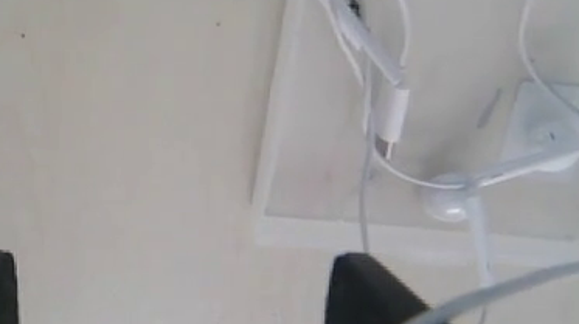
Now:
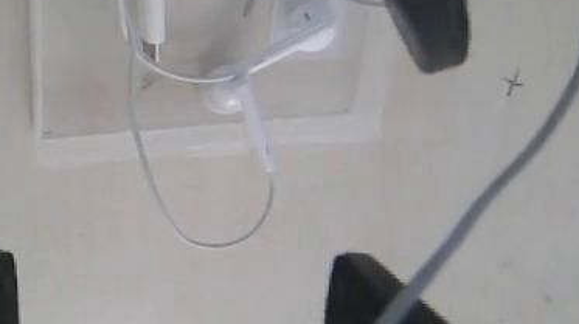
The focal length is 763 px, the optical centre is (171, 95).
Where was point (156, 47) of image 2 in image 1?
[389, 145]
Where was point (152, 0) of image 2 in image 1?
[397, 100]
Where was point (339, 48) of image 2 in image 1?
[573, 174]
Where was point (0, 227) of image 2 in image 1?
[205, 293]
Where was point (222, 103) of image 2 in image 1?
[444, 210]
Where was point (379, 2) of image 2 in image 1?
out of view
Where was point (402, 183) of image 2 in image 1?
out of view
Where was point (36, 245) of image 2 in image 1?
[234, 318]
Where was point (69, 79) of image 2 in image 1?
[297, 164]
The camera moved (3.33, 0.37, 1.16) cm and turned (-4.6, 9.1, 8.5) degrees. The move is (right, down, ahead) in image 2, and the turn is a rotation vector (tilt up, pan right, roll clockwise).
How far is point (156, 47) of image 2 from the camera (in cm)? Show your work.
In image 1: (389, 145)
Lens distortion: small
With the camera's turn undone = (389, 145) rotated by (4.6, -9.1, -8.5) degrees = (263, 60)
Disparity in x = 263 − 156 = 107 px
Pixels from centre = 263 − 171 = 92 px
Depth = (focal length × move right − pixels from centre × move ahead) / disparity = (763 × 3.33 − 92 × 1.16) / 107 = (2540.79 − 106.72) / 107 = 2434.07 / 107 = 22.7 cm
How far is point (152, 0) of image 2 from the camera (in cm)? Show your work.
In image 1: (397, 100)
Lens distortion: small
With the camera's turn undone = (397, 100) rotated by (4.6, -9.1, -8.5) degrees = (265, 16)
Disparity in x = 265 − 152 = 113 px
Pixels from centre = 265 − 171 = 94 px
Depth = (focal length × move right − pixels from centre × move ahead) / disparity = (763 × 3.33 − 94 × 1.16) / 113 = (2540.79 − 109.04) / 113 = 2431.75 / 113 = 21.5 cm
